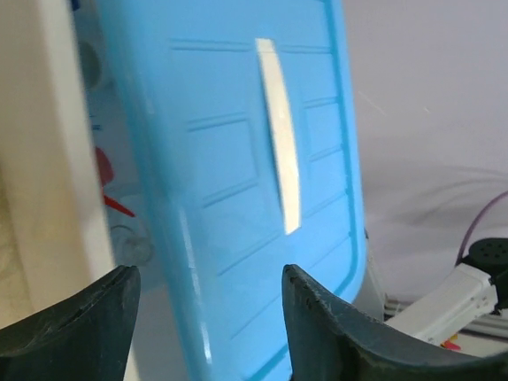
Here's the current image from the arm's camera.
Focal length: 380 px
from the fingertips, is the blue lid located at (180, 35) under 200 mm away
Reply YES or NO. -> YES.
